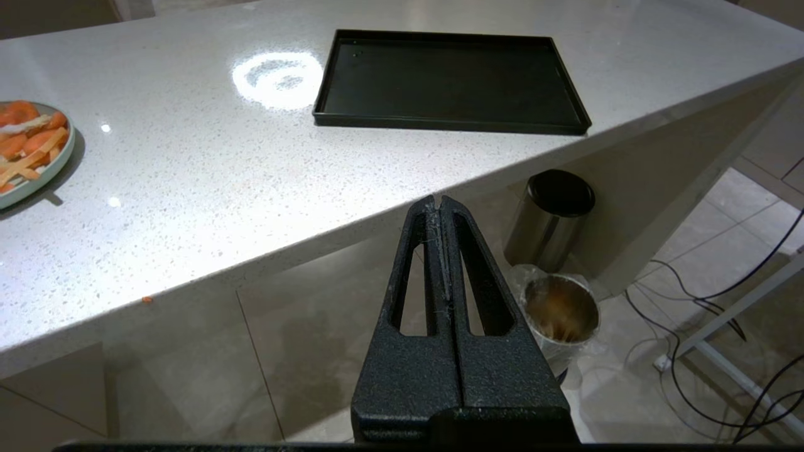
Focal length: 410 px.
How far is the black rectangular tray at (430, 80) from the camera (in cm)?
59.6
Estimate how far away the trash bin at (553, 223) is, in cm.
122.4
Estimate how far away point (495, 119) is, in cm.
54.5
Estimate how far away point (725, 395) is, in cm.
117.3
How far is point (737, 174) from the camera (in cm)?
178.7
